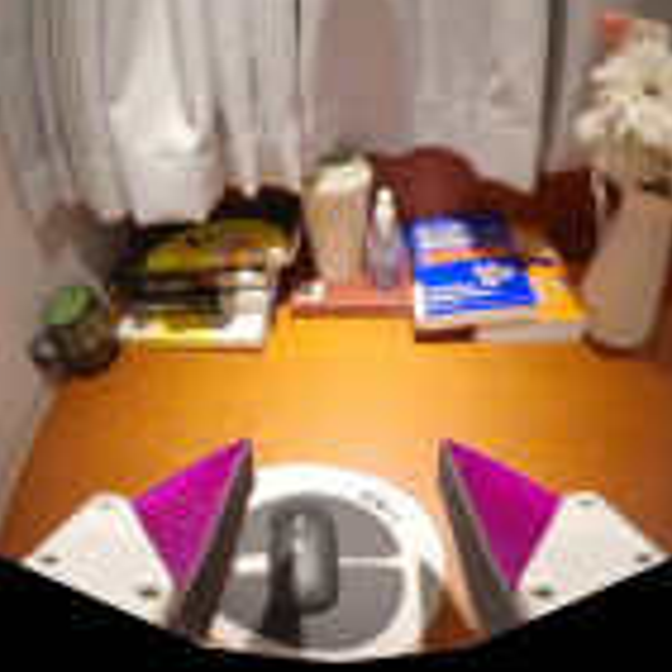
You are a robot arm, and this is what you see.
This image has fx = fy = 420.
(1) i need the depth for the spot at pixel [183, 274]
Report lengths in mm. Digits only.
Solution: 521
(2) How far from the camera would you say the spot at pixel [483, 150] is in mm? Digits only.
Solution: 399
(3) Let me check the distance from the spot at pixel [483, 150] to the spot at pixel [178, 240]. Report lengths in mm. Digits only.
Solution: 419
